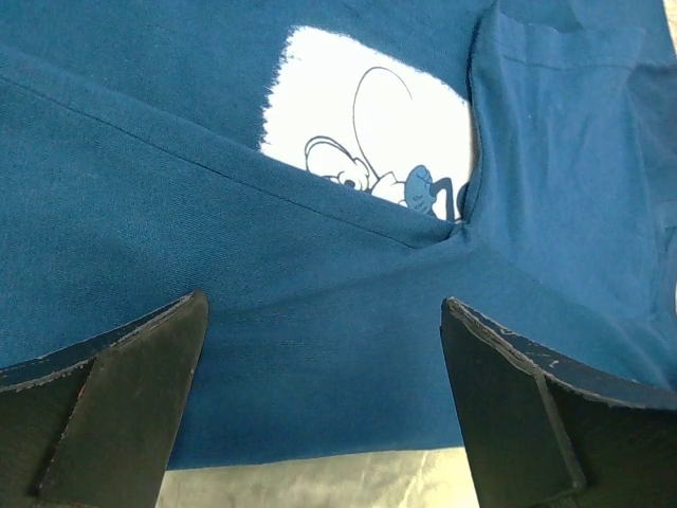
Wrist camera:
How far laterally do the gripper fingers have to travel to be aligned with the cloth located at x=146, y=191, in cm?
6.0 cm left.
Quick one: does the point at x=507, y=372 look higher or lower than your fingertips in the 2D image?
Lower.
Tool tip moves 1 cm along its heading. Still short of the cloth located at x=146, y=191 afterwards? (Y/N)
Y.
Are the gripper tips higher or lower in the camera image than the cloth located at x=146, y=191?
Lower.
